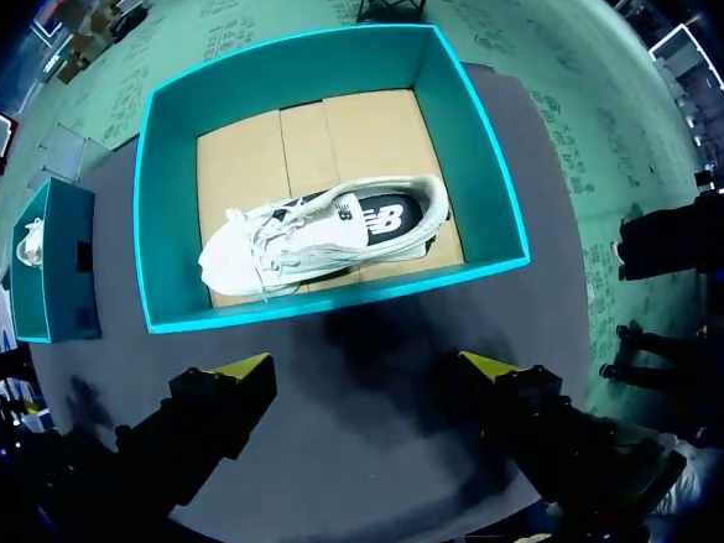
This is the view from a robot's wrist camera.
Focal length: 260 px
camera to the shoe at (x=323, y=233) distance pls
A. 8.5 cm
B. 5.0 cm
C. 24.3 cm
D. 14.4 cm

C.

camera to point (x=493, y=350) distance pls
A. 34.0 cm
B. 60.7 cm

A.

camera to point (x=233, y=212) distance pls
A. 9.6 cm
B. 15.5 cm
C. 25.2 cm

C.

camera to point (x=446, y=151) distance pls
A. 54.8 cm
B. 16.5 cm
C. 100.0 cm
D. 30.1 cm

D.

camera to point (x=239, y=469) distance pls
A. 32.0 cm
B. 52.9 cm

A.

camera to point (x=417, y=92) distance pls
A. 15.7 cm
B. 32.2 cm
C. 7.6 cm

B.

